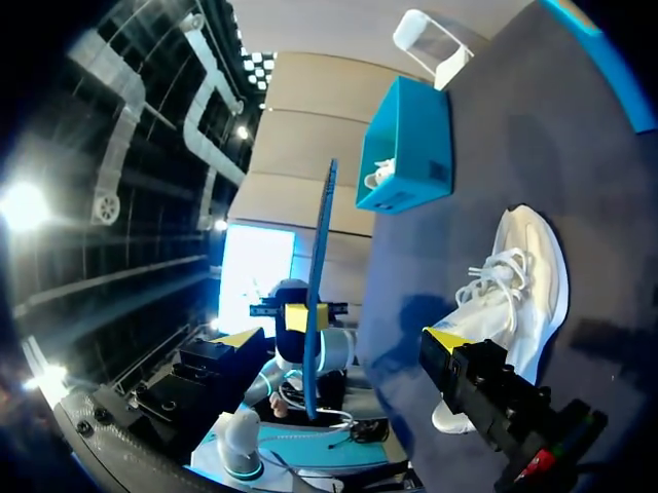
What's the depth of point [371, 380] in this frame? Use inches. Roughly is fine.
29

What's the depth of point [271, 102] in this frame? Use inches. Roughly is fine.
77

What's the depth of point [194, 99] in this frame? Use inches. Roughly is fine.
122

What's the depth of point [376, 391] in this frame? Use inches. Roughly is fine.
26

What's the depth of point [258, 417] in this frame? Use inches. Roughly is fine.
15

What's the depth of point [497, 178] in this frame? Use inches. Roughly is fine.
11

